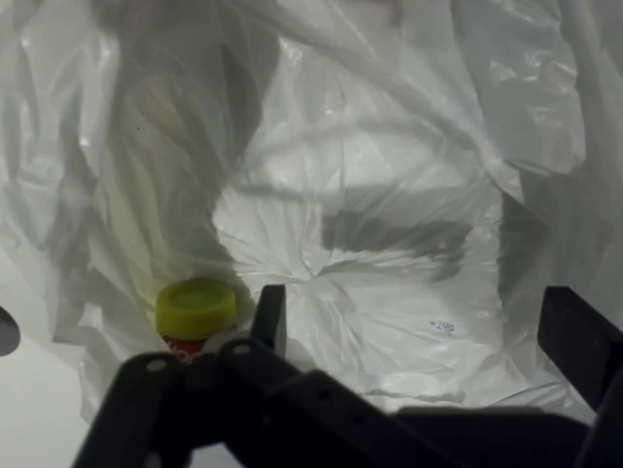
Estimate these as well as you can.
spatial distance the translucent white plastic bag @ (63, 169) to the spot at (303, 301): 154 mm
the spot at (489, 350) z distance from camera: 256 mm
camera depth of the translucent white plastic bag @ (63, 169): 117 mm
